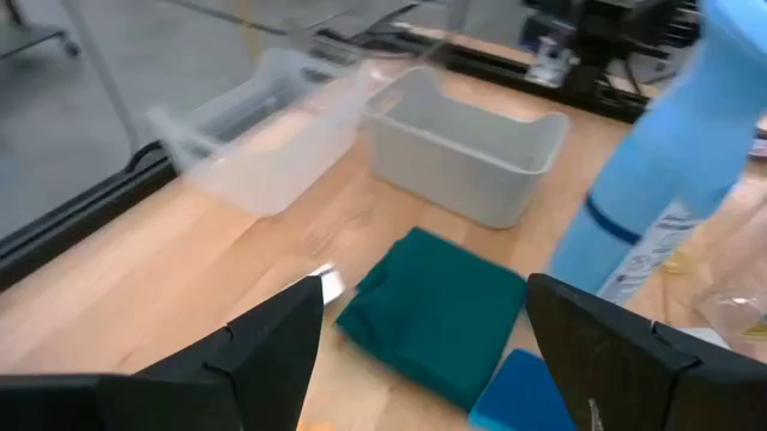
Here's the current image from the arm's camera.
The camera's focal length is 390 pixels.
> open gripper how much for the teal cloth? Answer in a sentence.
My estimate is 4.7 in.
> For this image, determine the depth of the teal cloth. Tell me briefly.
About 12.0 in from the camera.
